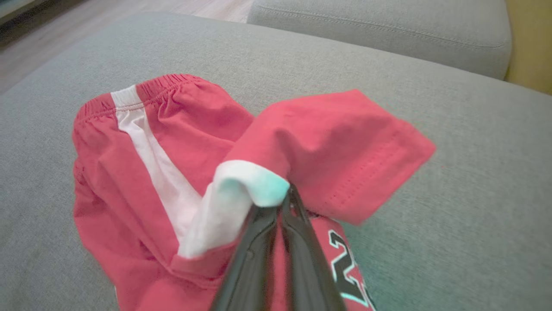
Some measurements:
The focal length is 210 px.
Between the spot at (158,280) and the spot at (224,132), the lens is nearest to the spot at (158,280).
Between the spot at (233,159) and the spot at (475,259), the lens is nearest to the spot at (233,159).
Between the spot at (293,215) and the spot at (484,27), the lens is nearest to the spot at (293,215).
The straight-line distance between the spot at (484,27) and the spot at (233,159) is 55 cm.
The estimated depth of the spot at (175,209) from the camera is 15 cm.
A straight line from the spot at (158,280) to the spot at (475,259) would be 21 cm long.
The 3D distance between the spot at (224,132) and the spot at (293,215) comes to 12 cm.
